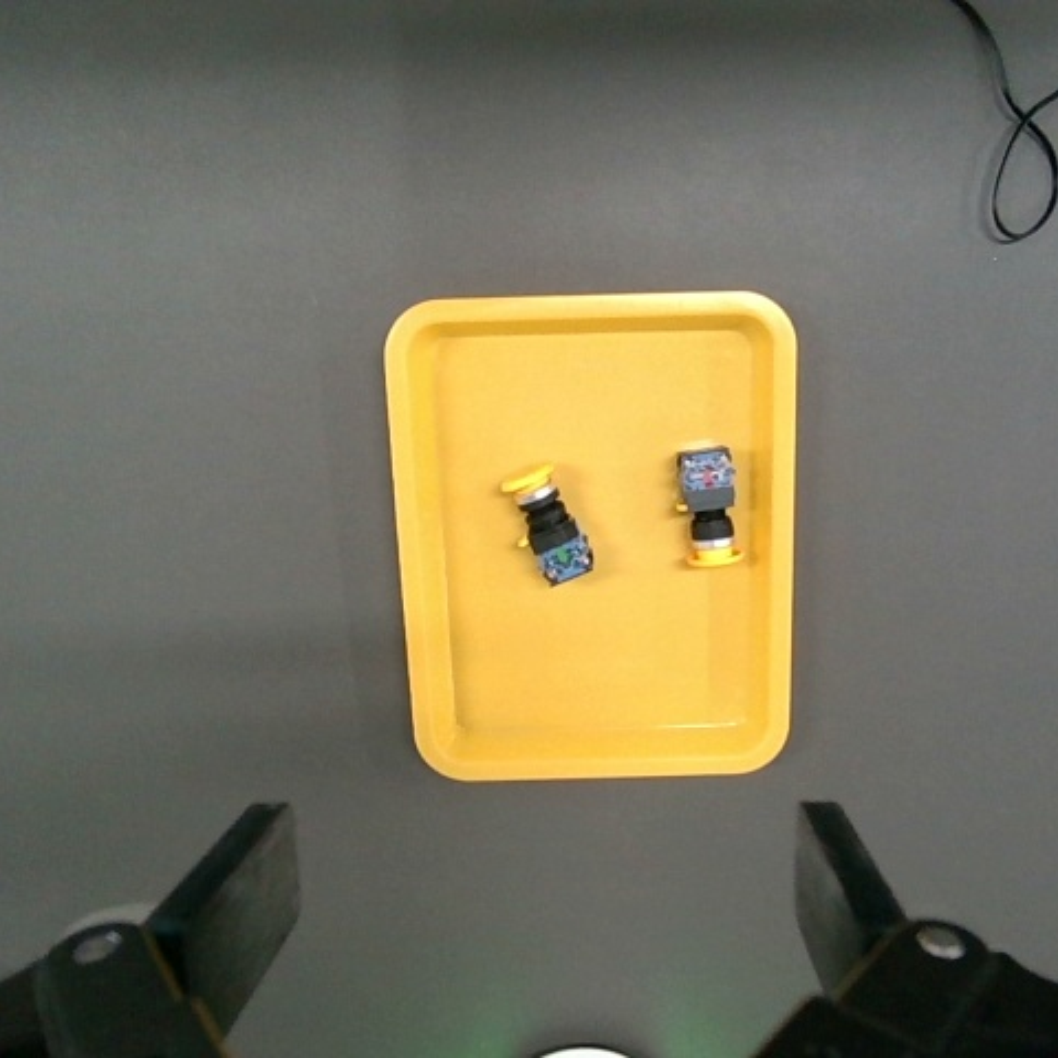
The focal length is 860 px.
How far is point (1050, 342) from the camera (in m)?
0.572
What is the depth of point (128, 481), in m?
0.598
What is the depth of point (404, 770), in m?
0.641
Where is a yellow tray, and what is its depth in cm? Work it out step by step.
Location: (646, 666)
Edge pixels: (589, 295), (601, 773)
Span in the image = √((601 - 589)² + (773 - 295)²) = 478 px
Physical span ≈ 33.2 cm
Distance = focal length · physical span / span in the image = 860 · 33.2 / 478 = 59.7 cm
